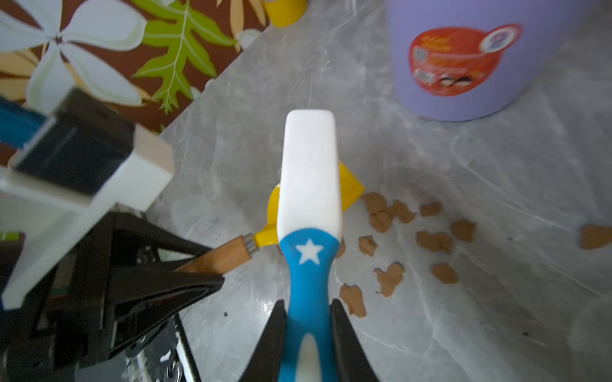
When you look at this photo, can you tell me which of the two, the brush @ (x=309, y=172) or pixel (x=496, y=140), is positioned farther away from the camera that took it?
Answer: pixel (x=496, y=140)
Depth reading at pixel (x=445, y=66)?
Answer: about 8.1in
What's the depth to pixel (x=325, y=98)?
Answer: about 14.4in
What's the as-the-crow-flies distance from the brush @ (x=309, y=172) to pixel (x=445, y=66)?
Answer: about 7.3in
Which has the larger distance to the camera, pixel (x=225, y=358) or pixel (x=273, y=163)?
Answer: pixel (x=273, y=163)
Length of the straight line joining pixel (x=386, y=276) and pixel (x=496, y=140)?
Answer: about 7.8in
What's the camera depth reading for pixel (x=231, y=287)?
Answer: about 11.8in
